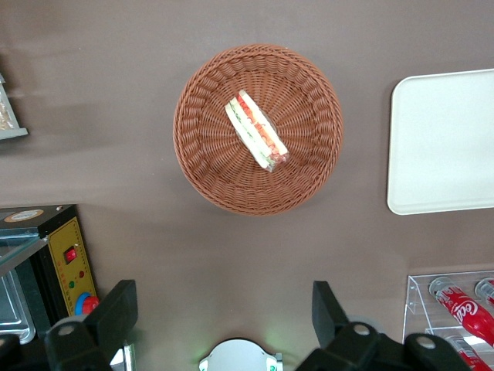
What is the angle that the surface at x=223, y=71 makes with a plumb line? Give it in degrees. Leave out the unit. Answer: 28
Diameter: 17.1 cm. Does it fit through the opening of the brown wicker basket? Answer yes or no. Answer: Yes.
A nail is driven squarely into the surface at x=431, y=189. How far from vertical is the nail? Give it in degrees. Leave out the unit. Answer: 1
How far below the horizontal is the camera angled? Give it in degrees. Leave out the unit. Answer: 74
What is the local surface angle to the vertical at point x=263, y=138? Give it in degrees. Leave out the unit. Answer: 49
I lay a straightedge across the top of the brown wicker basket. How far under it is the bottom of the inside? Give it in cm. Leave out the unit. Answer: 4.7
